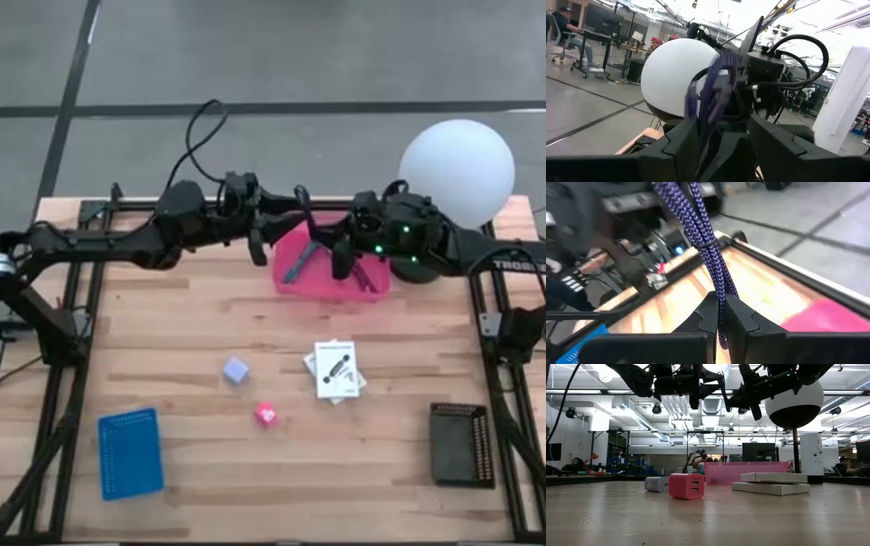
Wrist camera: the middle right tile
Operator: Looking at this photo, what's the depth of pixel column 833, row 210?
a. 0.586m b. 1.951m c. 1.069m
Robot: b
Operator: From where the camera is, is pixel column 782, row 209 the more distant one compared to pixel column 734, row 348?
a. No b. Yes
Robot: b
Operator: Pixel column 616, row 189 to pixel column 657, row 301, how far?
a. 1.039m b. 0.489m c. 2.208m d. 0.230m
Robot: b
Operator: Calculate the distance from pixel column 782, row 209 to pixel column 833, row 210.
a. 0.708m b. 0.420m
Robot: a
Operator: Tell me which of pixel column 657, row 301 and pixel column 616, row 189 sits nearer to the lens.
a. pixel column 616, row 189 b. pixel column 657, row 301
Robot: a
